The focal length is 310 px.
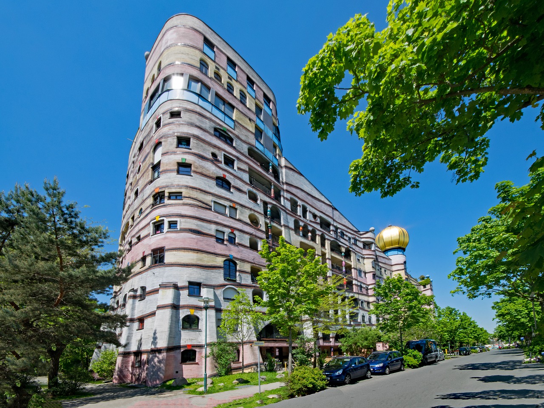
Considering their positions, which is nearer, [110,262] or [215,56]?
[110,262]

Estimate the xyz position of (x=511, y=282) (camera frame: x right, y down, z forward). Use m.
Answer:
(14.02, 4.62, 18.45)

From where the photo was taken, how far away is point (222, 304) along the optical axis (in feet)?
78.0

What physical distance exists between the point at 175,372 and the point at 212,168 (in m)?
15.7

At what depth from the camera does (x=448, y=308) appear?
65.8 metres

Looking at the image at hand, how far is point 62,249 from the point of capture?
49.6 ft

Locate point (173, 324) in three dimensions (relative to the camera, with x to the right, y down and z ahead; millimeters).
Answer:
(-6608, 8086, 21047)

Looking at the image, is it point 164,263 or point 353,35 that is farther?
point 164,263

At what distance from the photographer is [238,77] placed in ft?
118

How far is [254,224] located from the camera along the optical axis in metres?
31.4

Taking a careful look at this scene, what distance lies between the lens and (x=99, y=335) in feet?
56.5

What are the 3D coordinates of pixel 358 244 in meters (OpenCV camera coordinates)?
(14.40, 6.73, 52.16)

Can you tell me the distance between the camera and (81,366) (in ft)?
91.1

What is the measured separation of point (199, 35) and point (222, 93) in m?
6.63

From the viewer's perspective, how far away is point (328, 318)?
28.3 meters

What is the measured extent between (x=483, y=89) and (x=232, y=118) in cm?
2927

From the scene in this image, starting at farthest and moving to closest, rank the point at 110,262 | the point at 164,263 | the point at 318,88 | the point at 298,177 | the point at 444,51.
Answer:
the point at 298,177 > the point at 164,263 > the point at 110,262 > the point at 318,88 > the point at 444,51

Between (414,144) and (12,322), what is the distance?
1501cm

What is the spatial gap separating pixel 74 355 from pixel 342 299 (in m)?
29.6

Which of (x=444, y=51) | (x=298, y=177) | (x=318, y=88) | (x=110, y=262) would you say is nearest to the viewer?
(x=444, y=51)

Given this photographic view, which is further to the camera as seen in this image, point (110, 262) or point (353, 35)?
point (110, 262)

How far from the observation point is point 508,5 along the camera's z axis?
366 centimetres

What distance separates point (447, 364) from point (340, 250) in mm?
21261
